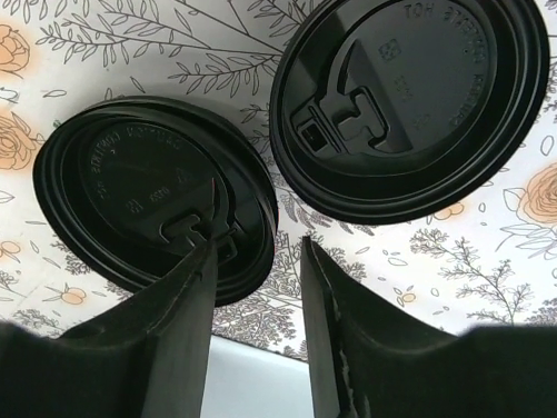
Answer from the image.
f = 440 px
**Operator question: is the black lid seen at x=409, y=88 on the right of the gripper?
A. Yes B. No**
A

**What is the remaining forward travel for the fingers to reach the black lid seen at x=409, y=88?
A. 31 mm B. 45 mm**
B

